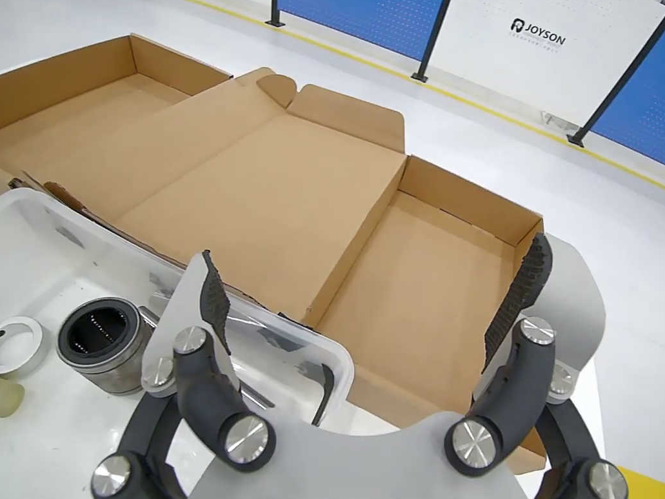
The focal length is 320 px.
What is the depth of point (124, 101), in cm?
48.2
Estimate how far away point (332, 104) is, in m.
0.462
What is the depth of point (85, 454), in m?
0.213
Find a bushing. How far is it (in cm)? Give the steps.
Position in the image: (101, 344)
Endpoints: (94, 383), (112, 297)
Span in pixels = sqrt((112 - 94)^2 + (383 - 297)^2) = 88 px
Physical span: about 6.0 cm
Distance = focal length * physical span / span in pixels = 320 * 6.0 / 88 = 21.8 cm
